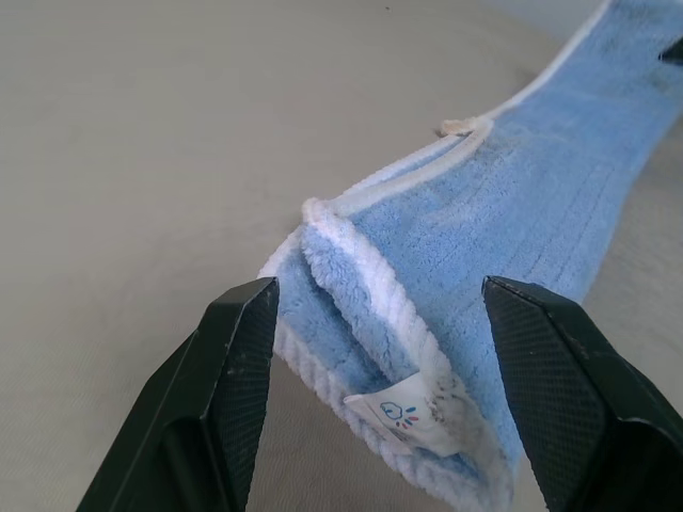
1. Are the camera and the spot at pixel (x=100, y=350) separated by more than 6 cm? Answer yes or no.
Yes
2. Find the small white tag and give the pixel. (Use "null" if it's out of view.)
(x=400, y=409)
